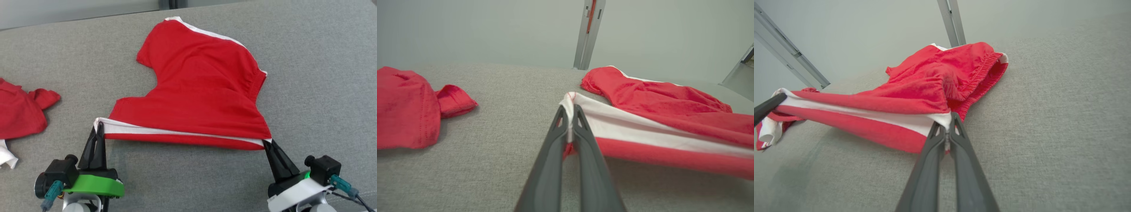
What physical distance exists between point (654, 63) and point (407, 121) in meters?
0.887

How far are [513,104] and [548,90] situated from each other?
75mm

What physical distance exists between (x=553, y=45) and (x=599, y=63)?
240mm

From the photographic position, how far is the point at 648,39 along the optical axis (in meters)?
0.660

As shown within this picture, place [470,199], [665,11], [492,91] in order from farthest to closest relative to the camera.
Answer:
[665,11]
[492,91]
[470,199]

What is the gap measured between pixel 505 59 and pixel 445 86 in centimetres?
49.4

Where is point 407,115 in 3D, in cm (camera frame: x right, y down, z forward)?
(-17.2, 1.6, 14.8)

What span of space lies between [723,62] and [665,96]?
2.914 ft

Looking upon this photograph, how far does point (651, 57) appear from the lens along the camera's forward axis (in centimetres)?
71.8

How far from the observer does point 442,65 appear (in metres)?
0.323

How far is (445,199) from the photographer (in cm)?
12.6

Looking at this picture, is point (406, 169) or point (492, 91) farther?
point (492, 91)

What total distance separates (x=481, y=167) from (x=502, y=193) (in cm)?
3.8

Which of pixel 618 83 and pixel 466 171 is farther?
pixel 618 83

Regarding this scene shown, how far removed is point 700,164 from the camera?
102 millimetres

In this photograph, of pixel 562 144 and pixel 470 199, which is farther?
pixel 470 199

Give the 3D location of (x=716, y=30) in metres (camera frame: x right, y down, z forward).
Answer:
(0.736, -0.346, 0.664)

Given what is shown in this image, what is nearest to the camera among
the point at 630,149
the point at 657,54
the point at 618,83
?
the point at 630,149

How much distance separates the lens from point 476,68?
329 mm

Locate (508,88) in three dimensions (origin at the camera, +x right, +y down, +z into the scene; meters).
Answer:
(-0.107, -0.023, 0.268)

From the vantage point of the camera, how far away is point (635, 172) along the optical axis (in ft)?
0.561

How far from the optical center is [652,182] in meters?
0.165

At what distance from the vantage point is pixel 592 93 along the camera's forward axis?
29.3cm
